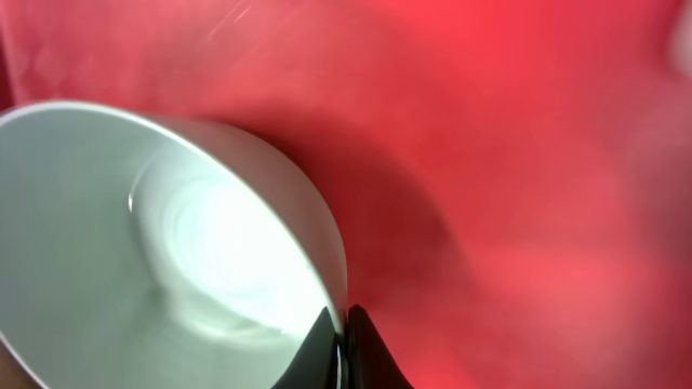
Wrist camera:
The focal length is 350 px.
From the lens, point (550, 26) is about 9 cm away.
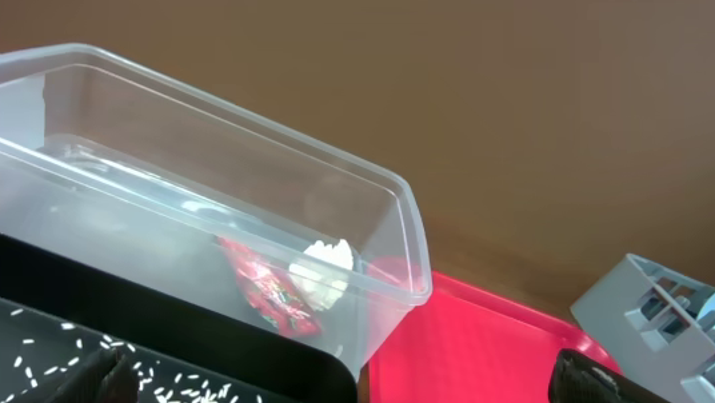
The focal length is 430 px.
From the lens, point (464, 400) is about 35 cm away.
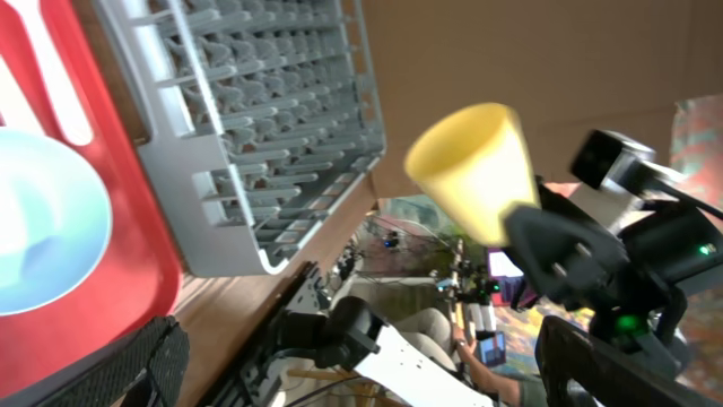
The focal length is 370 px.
From the lens, point (429, 123) is about 88 cm away.
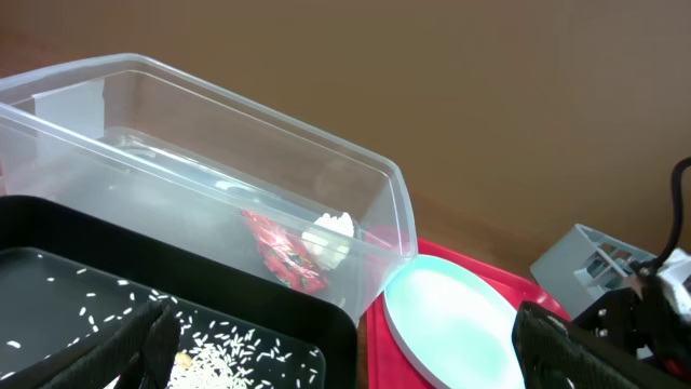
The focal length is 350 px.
From the lens, point (570, 19) is about 52 cm away.
